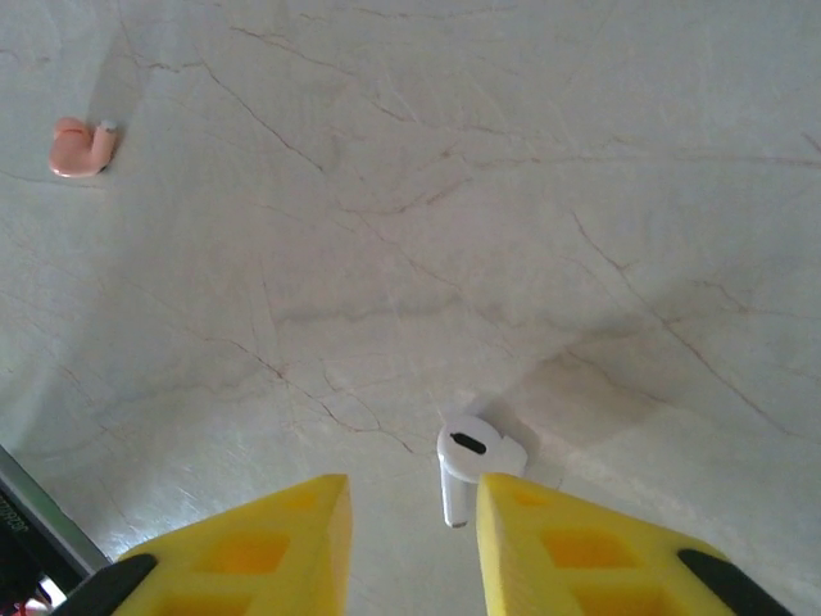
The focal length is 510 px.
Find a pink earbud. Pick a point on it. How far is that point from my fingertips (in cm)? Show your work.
Where the fingertips would meet: pixel (412, 499), depth ≈ 9.3 cm
Pink earbud: pixel (81, 154), depth ≈ 18.8 cm
Ahead = object depth - fingertip depth = 18.8 - 9.3 = 9.5 cm
Right of the fingertips ≈ -12.3 cm
Down from the fingertips ≈ -9.3 cm
Total distance = √(ahead² + right² + down²) = √(9.5² + (-12.3)² + (-9.3)²) = 18.1 cm
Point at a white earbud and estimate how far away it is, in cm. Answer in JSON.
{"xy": [471, 449], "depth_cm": 12.0}
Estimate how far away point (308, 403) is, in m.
0.161
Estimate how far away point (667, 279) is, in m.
0.105
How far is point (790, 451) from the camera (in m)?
0.099
